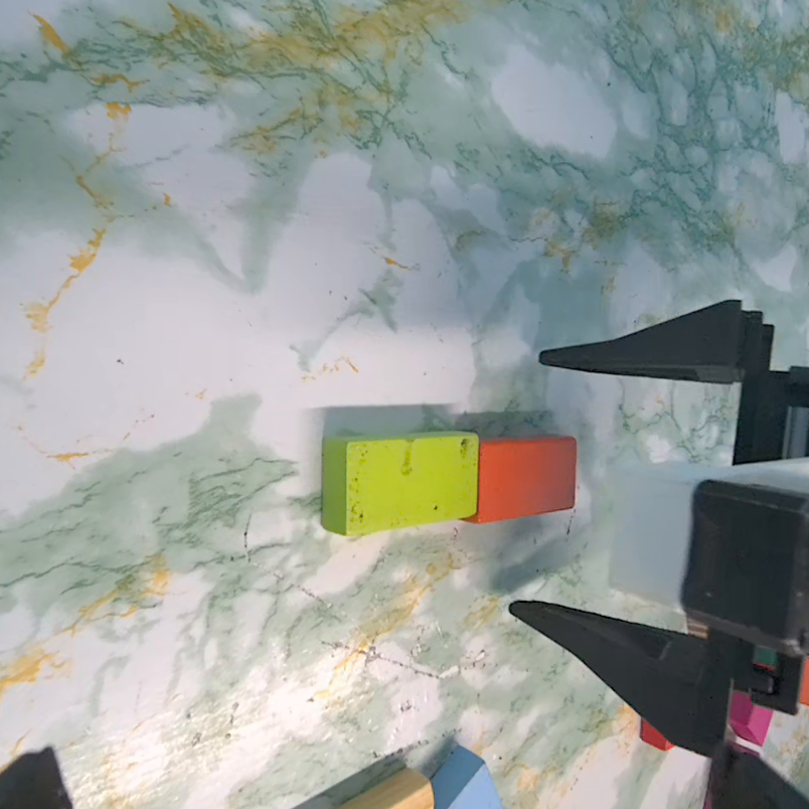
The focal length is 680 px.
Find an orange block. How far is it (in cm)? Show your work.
Position in the image: (524, 478)
Endpoints: (522, 439), (522, 518)
Apparent size = 518 - 439 = 79 px
Actual size ≈ 3.0 cm
Depth = focal length * actual size / apparent size = 680 * 3.0 / 79 = 25.8 cm
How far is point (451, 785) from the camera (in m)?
0.261
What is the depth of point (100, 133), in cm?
18.3
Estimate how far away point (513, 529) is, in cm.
29.2
